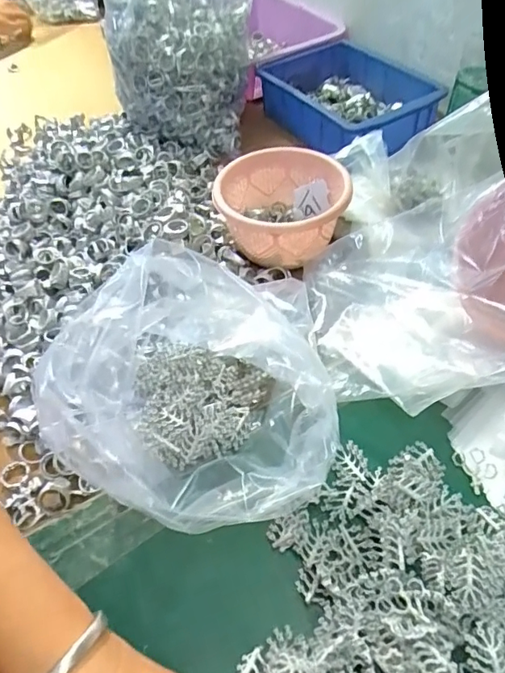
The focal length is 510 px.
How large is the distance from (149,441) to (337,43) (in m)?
0.69

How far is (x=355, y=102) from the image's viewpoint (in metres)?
0.78

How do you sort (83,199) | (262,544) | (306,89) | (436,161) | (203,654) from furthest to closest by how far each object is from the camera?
(306,89) > (83,199) > (436,161) > (262,544) > (203,654)

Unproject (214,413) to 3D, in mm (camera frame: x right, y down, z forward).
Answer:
(-32, 64, 421)

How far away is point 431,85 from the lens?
2.238ft

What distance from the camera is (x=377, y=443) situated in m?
0.43

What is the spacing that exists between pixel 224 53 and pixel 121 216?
29.4 cm

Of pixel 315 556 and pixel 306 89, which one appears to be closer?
pixel 315 556

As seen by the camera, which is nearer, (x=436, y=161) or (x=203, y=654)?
(x=203, y=654)

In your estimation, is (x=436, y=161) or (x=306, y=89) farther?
(x=306, y=89)

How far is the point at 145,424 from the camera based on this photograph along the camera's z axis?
1.318 feet

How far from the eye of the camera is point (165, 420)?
0.41m

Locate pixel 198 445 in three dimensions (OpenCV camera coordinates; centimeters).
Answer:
(-4.3, 8.6, 40.3)

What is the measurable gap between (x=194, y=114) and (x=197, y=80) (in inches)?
1.69

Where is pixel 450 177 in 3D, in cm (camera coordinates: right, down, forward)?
(22.3, -17.9, 57.1)

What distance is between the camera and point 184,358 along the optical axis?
448 millimetres

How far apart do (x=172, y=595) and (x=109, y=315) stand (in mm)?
206

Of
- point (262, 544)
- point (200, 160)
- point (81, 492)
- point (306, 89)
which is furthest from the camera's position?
point (306, 89)

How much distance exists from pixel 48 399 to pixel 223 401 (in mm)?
158

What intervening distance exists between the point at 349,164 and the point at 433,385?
0.34m

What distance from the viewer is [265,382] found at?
1.523 feet

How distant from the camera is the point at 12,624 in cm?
23.3

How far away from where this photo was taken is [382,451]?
427mm
